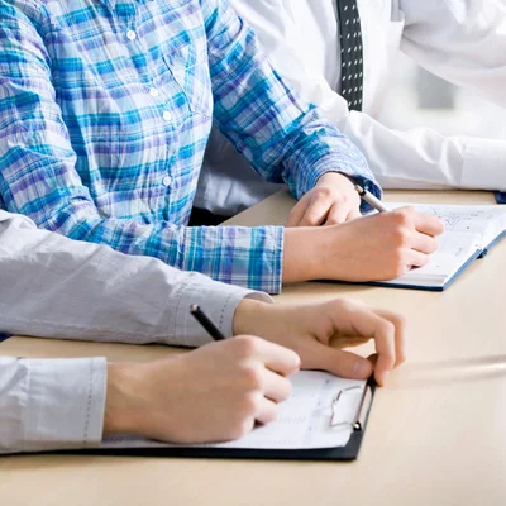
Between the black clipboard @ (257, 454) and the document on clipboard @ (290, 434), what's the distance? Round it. ~0.04 m
